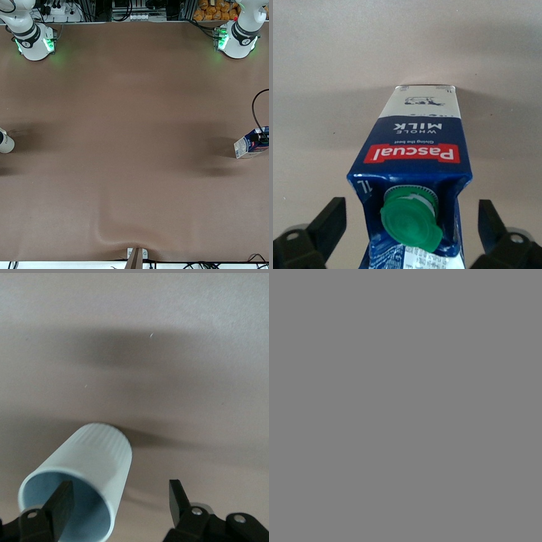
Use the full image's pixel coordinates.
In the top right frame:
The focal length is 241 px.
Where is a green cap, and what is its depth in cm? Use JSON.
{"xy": [411, 220], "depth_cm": 12.2}
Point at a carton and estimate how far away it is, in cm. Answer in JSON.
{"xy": [412, 150], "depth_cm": 14.7}
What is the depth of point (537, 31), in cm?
27.2
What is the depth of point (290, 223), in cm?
40.6
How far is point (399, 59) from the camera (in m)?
0.289
